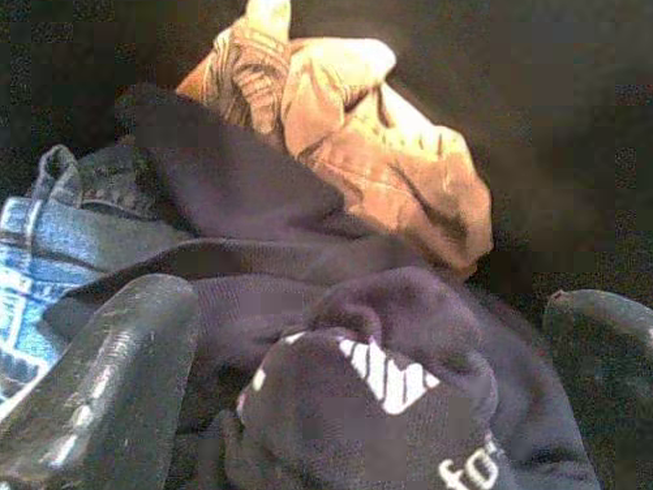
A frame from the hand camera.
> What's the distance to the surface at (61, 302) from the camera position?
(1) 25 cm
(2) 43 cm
1
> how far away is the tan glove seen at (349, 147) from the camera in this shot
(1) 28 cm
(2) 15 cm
1
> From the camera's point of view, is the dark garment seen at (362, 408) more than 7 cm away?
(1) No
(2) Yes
2
